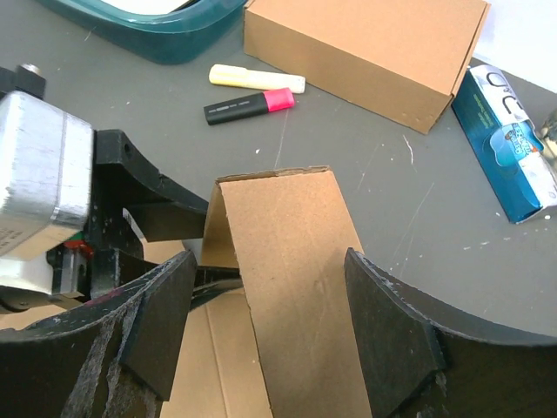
Measure the sideways offset of the blue carton at (498, 126) from the jaws. Give it in centimetres. Roughly is fine. right 25 centimetres
left or right of the jaws: the paper box at (393, 57) right
In the direction the gripper is pointing, how far off is the blue carton at (498, 126), in centimetres? Roughly is fine. approx. 24 centimetres
After a 20 centimetres push forward along its pointing axis, is the end effector still shy of the paper box at (393, 57)? Yes or no? yes
